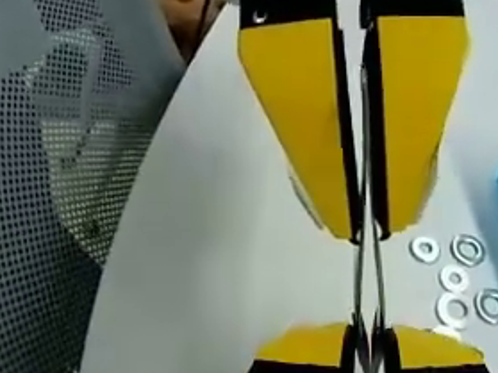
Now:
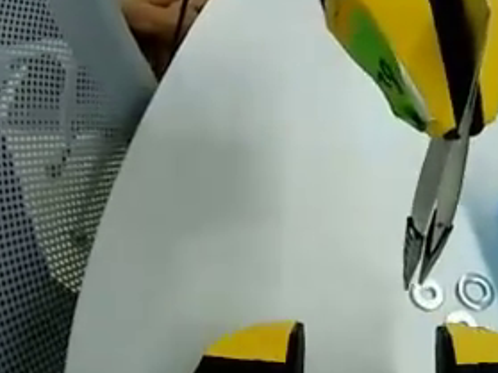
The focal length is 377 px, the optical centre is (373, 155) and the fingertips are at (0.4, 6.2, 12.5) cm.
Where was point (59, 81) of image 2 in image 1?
[81, 71]
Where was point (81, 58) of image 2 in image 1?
[119, 43]
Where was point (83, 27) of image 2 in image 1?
[123, 13]
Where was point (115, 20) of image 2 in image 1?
[151, 9]
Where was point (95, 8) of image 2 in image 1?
out of view
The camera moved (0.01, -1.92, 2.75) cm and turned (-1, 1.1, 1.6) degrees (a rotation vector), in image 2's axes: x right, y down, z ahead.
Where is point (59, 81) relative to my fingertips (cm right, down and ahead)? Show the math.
Same point in image 1: (81, 71)
Lens distortion: too large to triangulate
Depth by eye ≈ 16.3 cm
Right of the camera ≈ -18.6 cm
Down from the camera ≈ -4.4 cm
Offset = (right, down, depth) − fingertips = (-18.6, -4.4, 16.3) − (0.4, 6.2, 12.5) = (-19.0, -10.6, 3.8) cm
Would the fingertips close on that exact spot? no
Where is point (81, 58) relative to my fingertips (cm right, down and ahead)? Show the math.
Same point in image 1: (119, 43)
Lens distortion: too large to triangulate
Depth by eye ≈ 17.5 cm
Right of the camera ≈ -18.0 cm
Down from the camera ≈ -6.0 cm
Offset = (right, down, depth) − fingertips = (-18.0, -6.0, 17.5) − (0.4, 6.2, 12.5) = (-18.4, -12.2, 5.0) cm
Would the fingertips close on that exact spot? no
